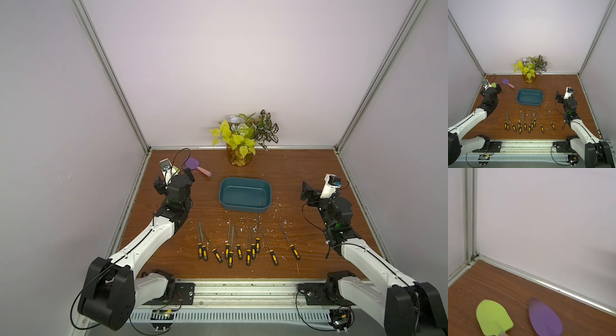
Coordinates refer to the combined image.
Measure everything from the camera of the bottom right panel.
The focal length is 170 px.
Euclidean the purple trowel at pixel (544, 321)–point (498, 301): 12 cm
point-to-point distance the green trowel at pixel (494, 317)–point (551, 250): 23 cm
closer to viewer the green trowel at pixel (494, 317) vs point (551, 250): the green trowel at pixel (494, 317)
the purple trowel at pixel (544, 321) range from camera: 41 cm
